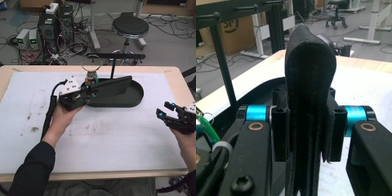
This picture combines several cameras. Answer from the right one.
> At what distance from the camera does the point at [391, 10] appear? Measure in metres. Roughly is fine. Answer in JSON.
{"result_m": 3.19}
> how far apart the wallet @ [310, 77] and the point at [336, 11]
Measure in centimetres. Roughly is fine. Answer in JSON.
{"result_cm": 378}
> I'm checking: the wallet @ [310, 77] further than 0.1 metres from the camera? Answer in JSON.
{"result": false}
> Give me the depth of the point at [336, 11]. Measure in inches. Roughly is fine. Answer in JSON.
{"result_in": 134}
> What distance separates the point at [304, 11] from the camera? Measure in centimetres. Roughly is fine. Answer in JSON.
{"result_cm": 381}
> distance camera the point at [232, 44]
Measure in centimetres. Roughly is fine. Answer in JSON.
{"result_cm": 238}
